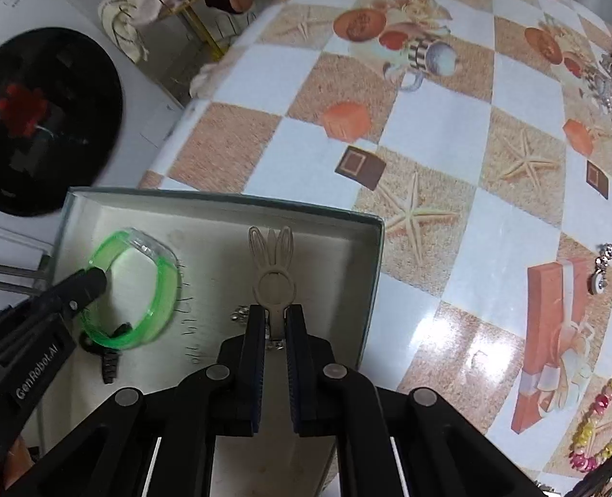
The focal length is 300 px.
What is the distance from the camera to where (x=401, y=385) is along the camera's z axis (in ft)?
0.435

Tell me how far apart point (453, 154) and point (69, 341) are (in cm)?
22.1

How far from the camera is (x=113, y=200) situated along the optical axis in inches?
6.60

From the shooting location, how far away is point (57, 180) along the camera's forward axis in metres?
0.558

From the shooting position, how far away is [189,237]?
6.59 inches

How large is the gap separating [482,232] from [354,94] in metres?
0.115

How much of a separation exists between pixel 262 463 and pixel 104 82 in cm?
87.5

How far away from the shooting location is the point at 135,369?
0.512 ft

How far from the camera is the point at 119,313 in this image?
0.548ft

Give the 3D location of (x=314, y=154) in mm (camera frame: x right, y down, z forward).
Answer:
(6, -55, 168)

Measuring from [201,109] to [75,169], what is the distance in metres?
0.684

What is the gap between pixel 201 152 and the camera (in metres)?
0.185

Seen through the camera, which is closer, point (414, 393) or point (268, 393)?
point (414, 393)

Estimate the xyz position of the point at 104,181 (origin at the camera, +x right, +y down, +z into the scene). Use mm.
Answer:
(-590, -199, 712)

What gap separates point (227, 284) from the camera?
15.6 centimetres

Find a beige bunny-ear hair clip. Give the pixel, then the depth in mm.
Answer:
[274, 271], 139 mm

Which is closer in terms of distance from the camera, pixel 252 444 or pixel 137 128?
pixel 252 444

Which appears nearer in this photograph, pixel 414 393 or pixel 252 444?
pixel 414 393
